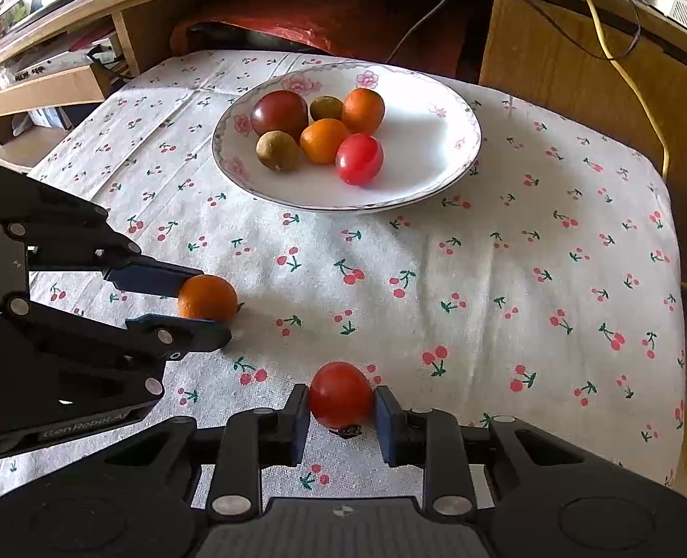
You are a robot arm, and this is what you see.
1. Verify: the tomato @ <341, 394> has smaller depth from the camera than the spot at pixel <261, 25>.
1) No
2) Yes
2
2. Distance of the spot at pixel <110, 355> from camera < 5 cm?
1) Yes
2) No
2
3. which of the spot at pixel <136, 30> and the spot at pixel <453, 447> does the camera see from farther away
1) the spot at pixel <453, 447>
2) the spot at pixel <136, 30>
2
